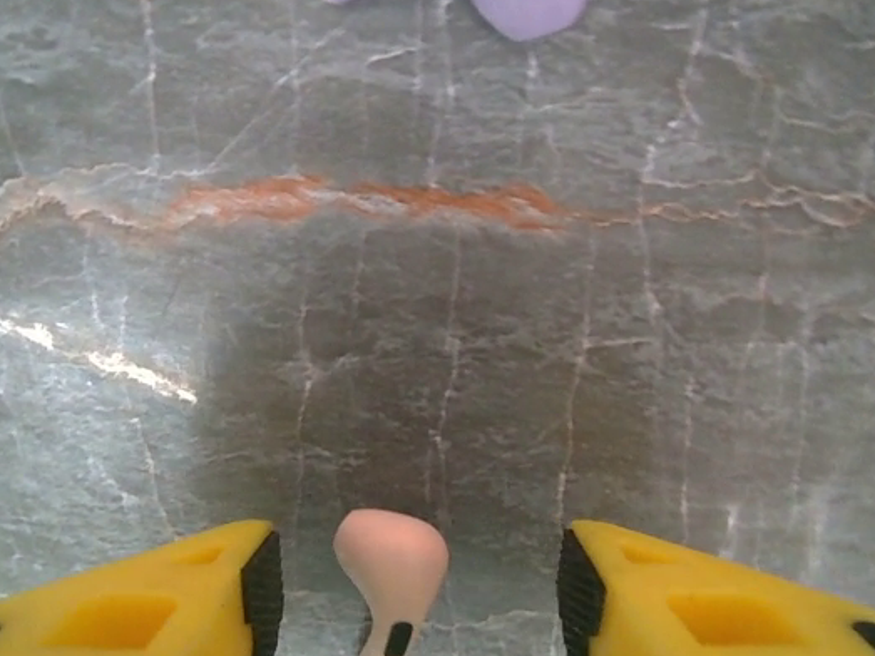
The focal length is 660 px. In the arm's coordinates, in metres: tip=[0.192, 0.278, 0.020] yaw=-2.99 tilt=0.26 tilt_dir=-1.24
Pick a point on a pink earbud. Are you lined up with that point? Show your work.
Pink earbud: pixel (388, 566)
Spot straight below the gripper: (420, 550)
Error right in the picture ≈ -0.004 m
Error up in the picture ≈ -0.001 m
Picture right, in the arm's axes = (cos(yaw), sin(yaw)) = (cos(-2.99), sin(-2.99)) = (-0.989, -0.151)
Picture up, in the arm's axes = (-sin(yaw), cos(yaw)) = (0.151, -0.989)
Move = error right × picture right + error up × picture up = -0.004 × (-0.989, -0.151) + (-0.001) × (0.151, -0.989) = (0.004, 0.002) m
New position = tip + move = (0.192, 0.278) + (0.004, 0.002) = (0.196, 0.280) m
Distance to move = √(0.004² + 0.002²) = 0.004 m
Lined up (within 0.02 m)? 0.004 < 0.02, so yes
